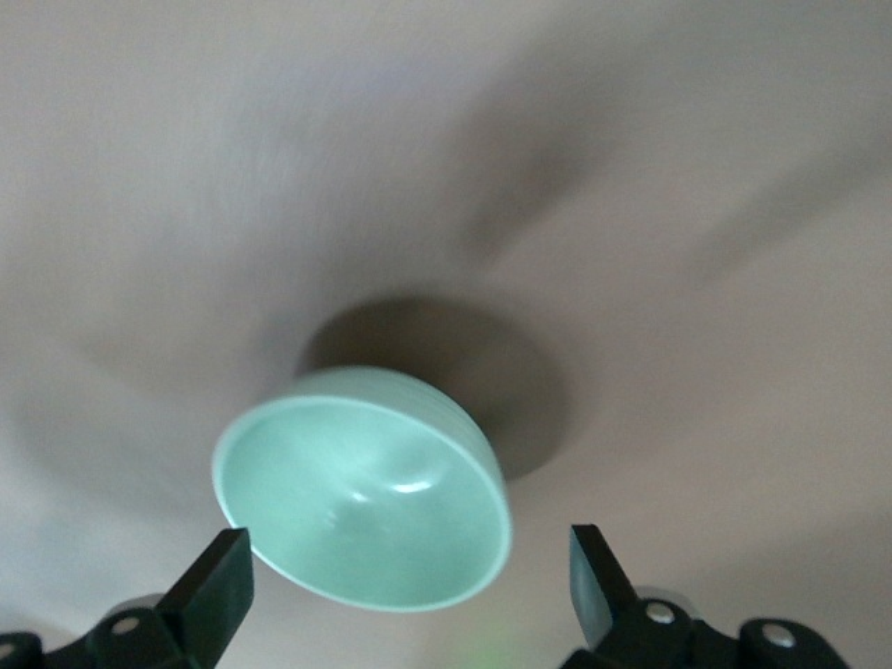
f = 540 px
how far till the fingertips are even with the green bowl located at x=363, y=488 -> 0.103 meters.
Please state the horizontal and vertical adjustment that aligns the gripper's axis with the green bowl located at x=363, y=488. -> Left by 0.031 meters, then down by 0.028 meters.
